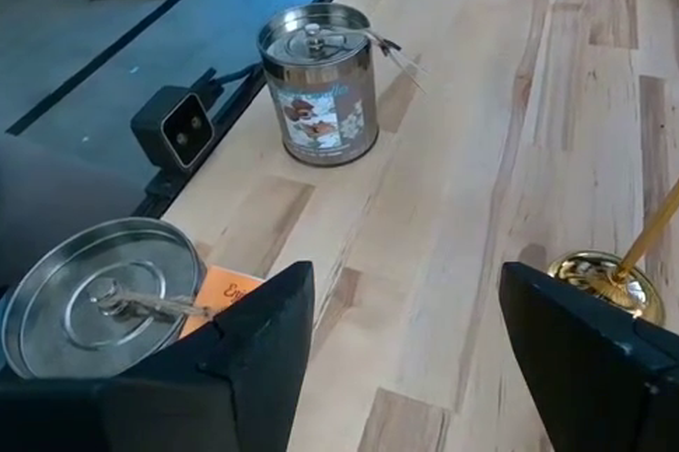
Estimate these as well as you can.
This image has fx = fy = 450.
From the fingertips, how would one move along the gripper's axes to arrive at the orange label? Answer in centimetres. left: 6.8 cm; down: 3.9 cm; forward: 6.0 cm
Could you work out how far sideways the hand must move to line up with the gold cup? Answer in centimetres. right: 12.3 cm
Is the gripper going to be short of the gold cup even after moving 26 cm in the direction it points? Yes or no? no
